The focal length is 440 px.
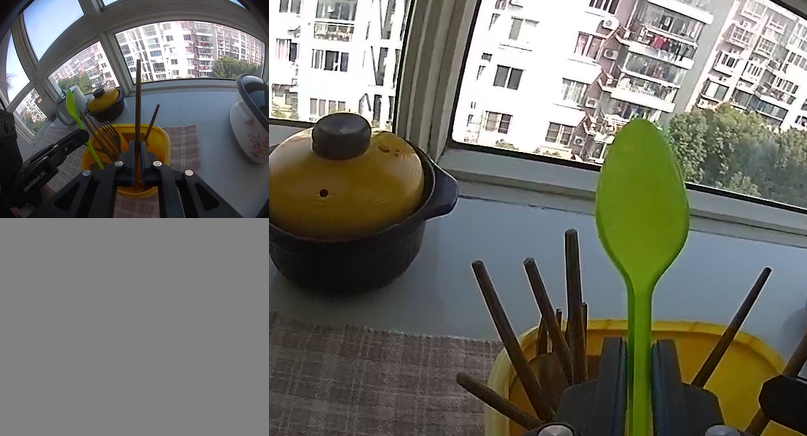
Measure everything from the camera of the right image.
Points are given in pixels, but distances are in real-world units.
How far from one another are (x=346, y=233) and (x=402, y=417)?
13.0 cm

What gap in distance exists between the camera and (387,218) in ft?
1.018

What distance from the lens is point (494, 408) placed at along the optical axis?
0.143 m

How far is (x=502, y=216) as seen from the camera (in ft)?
1.557

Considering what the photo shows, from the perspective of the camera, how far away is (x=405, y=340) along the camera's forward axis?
1.033 feet

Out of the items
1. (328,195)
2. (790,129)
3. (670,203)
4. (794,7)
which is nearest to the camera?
(670,203)

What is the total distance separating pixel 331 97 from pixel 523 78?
0.763 feet

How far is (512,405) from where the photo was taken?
5.53 inches

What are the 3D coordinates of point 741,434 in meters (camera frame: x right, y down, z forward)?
(0.037, 0.041, 0.069)

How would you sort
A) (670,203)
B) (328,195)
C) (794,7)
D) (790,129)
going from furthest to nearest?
(790,129), (794,7), (328,195), (670,203)

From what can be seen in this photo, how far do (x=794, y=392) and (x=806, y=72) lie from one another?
0.508 m

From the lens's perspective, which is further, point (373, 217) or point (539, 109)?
point (539, 109)

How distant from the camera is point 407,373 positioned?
0.964 ft

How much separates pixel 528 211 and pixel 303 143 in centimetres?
25.7

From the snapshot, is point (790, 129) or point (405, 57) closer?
point (405, 57)

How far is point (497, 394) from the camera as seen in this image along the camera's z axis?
0.479 feet

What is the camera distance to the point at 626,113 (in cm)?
51.4

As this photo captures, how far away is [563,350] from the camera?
0.528 feet

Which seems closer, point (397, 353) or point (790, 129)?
point (397, 353)

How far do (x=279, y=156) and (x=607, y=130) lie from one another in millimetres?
372

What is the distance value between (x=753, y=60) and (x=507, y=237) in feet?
1.192

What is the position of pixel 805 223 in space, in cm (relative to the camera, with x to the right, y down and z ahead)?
(42.5, 0.5, 60.8)

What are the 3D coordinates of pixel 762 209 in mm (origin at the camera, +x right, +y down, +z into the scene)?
(335, -16, 599)
